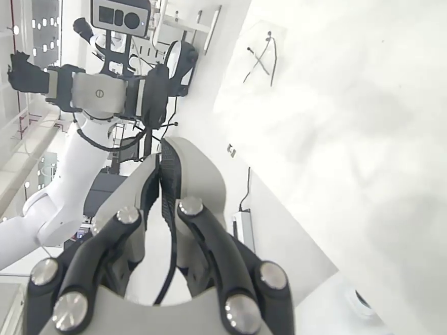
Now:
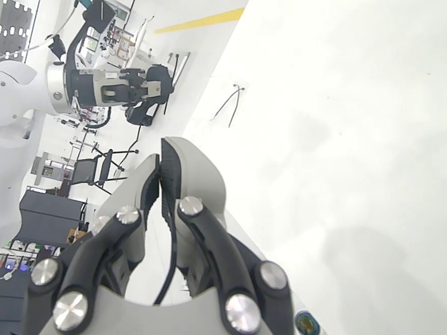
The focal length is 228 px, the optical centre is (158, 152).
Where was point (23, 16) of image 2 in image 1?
[51, 5]
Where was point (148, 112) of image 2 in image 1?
[183, 81]
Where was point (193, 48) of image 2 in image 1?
[224, 0]
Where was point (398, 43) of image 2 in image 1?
out of view
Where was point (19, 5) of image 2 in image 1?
out of view
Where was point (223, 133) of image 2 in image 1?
[257, 97]
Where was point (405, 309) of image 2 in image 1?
out of view
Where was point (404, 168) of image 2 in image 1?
out of view
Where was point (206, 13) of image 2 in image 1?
out of view
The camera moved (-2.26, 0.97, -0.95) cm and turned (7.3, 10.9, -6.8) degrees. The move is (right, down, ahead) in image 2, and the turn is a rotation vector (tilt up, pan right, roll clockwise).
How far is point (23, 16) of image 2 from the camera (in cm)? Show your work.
Match in image 1: (51, 5)
Lens distortion: small
Without the rotation = (51, 5) rotated by (-7.3, -10.9, 6.8) degrees = (21, 17)
Shift in x = 21 − 23 = -2 px, too small to triangulate
Estimated depth ≈ 629.1 cm
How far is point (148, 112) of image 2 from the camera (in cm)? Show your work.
Match in image 1: (183, 81)
Lens distortion: small
Without the rotation = (183, 81) rotated by (-7.3, -10.9, 6.8) degrees = (146, 113)
Shift in x = 146 − 148 = -2 px, too small to triangulate
Estimated depth ≈ 305.8 cm
